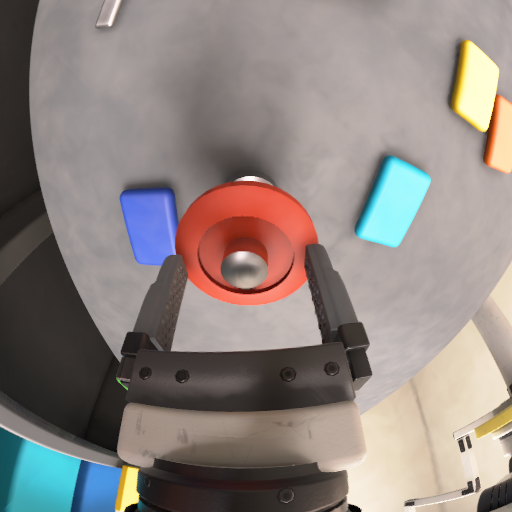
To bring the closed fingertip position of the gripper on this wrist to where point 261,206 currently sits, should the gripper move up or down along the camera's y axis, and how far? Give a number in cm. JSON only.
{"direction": "up", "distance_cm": 2.7}

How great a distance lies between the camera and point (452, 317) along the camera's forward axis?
327 mm

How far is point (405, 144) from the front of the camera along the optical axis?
6.73 inches

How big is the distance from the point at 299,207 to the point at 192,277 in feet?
0.257

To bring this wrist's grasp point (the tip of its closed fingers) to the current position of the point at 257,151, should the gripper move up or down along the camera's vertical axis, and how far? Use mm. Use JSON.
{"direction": "up", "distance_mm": 93}

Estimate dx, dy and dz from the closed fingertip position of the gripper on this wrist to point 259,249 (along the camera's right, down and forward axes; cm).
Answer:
(0.9, -0.6, -0.7)

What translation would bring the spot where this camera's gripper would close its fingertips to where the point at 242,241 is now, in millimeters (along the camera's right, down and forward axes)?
(0, -10, -5)

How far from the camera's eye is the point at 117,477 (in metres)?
0.425

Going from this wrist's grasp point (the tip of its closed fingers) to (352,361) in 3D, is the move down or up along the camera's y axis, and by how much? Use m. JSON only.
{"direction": "down", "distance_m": 0.034}

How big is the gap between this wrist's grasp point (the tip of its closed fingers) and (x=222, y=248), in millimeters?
14

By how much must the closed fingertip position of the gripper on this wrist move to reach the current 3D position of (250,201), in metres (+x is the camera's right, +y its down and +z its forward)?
(0.004, -0.029, -0.019)

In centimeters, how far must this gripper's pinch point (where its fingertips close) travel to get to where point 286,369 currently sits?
7.7

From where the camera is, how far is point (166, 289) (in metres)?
0.105

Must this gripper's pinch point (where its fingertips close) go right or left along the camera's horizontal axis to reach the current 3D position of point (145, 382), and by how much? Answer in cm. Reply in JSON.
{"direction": "left", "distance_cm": 2.7}

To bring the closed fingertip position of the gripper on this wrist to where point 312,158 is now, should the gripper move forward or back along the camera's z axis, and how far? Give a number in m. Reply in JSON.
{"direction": "forward", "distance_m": 0.058}

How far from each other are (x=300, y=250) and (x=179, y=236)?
0.226 feet

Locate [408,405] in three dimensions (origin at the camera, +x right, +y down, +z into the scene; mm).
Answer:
(1702, 1668, 1808)

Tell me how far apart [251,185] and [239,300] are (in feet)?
0.253

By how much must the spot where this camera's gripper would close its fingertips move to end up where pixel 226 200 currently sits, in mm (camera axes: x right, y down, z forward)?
(-8, -30, -18)

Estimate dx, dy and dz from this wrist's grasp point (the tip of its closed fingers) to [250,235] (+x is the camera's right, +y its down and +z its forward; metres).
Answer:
(0.004, -0.014, -0.003)
